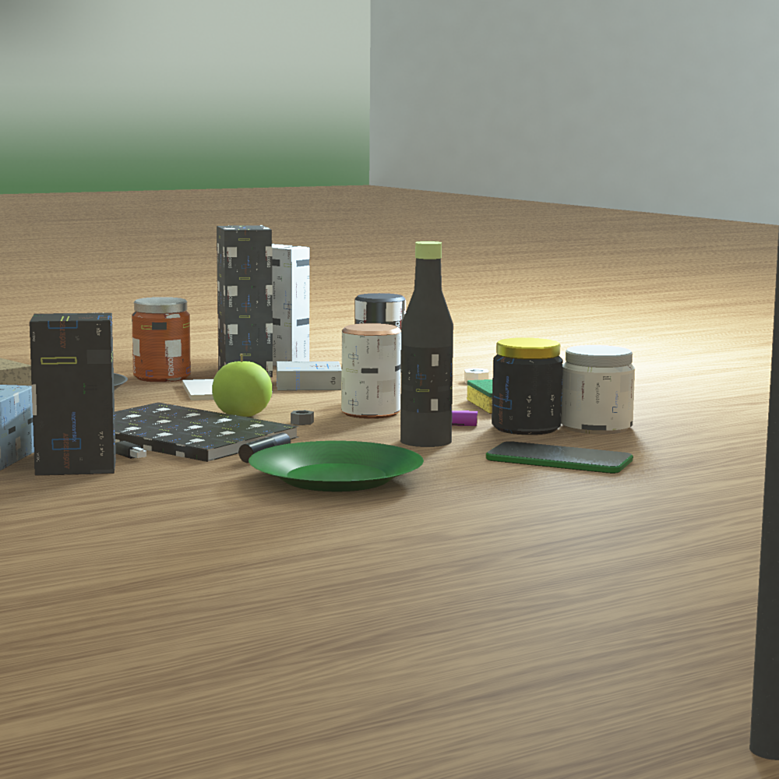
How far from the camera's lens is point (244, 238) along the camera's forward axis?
2.124 m

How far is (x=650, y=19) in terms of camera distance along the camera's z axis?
17.770ft

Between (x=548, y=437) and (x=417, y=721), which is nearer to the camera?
(x=417, y=721)

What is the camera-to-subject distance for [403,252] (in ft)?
13.026

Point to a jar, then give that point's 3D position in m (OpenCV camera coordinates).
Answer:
(526, 386), at (0.162, -0.003, 1.794)

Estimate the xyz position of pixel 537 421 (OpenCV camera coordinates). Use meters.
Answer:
(0.175, 0.038, 1.802)

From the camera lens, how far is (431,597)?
121.6 centimetres

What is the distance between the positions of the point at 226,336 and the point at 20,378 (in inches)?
13.93

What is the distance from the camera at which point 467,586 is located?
4.076 feet

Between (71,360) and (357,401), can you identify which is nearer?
(71,360)

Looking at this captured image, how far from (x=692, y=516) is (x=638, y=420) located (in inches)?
17.62

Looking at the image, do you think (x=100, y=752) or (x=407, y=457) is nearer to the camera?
(x=100, y=752)

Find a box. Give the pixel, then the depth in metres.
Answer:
(244, 295), 2.139 metres

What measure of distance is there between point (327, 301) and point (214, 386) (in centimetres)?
114.1

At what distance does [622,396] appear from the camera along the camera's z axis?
181.1 centimetres

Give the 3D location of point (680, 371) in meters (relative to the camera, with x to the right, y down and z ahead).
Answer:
(0.430, -0.027, 2.252)

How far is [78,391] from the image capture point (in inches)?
62.36

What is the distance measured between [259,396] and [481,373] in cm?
39.0

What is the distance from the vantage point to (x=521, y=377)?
1.793 metres
